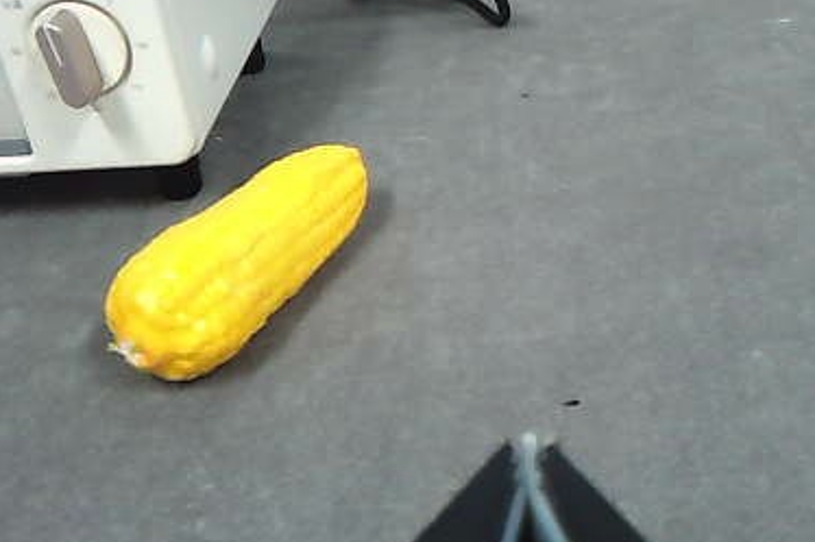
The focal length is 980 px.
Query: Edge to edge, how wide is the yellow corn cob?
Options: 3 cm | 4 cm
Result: 4 cm
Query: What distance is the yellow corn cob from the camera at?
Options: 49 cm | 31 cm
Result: 31 cm
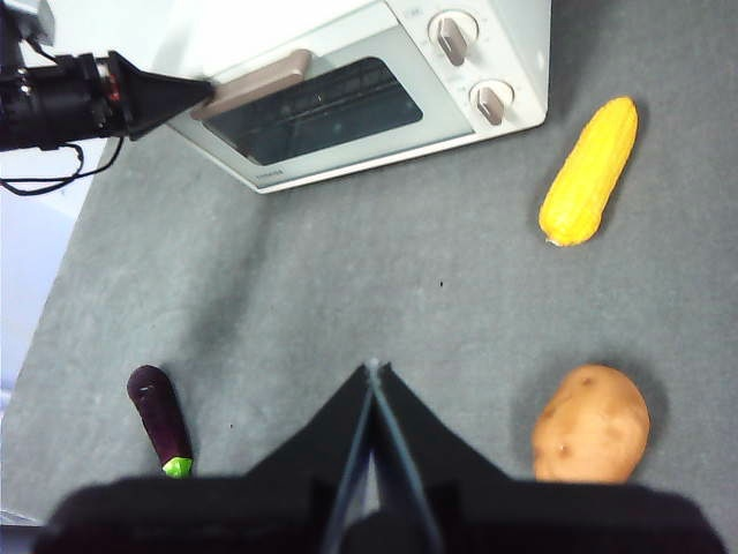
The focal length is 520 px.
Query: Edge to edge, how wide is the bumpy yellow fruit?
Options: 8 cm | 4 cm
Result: 4 cm
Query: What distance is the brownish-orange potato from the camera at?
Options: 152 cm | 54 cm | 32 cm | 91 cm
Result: 32 cm
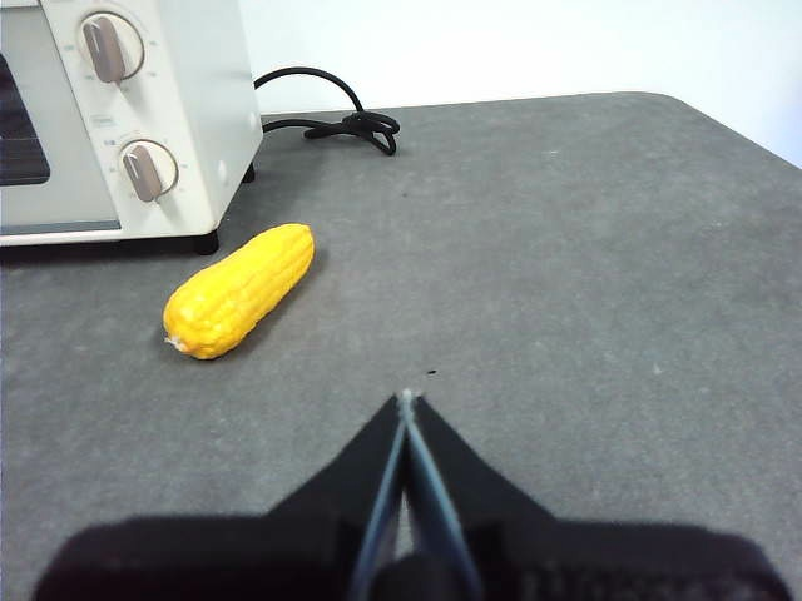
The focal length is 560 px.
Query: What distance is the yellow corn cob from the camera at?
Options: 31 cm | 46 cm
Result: 31 cm
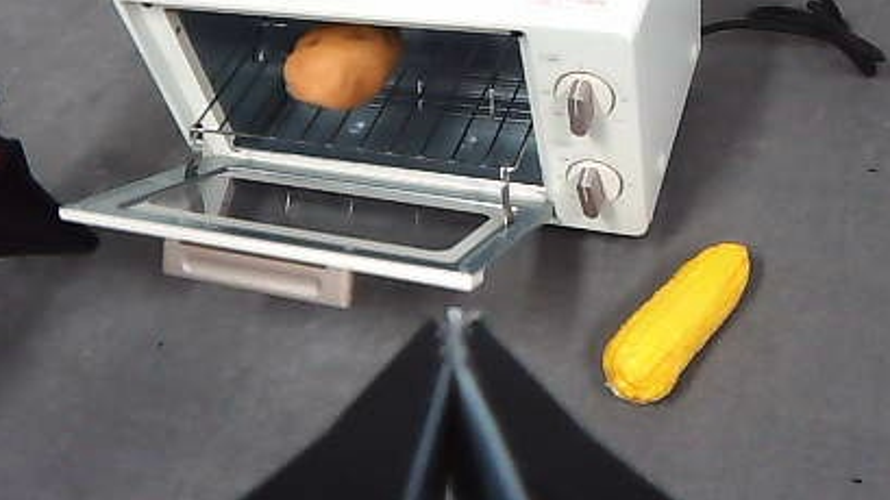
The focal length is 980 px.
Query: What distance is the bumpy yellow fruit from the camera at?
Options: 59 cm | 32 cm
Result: 59 cm
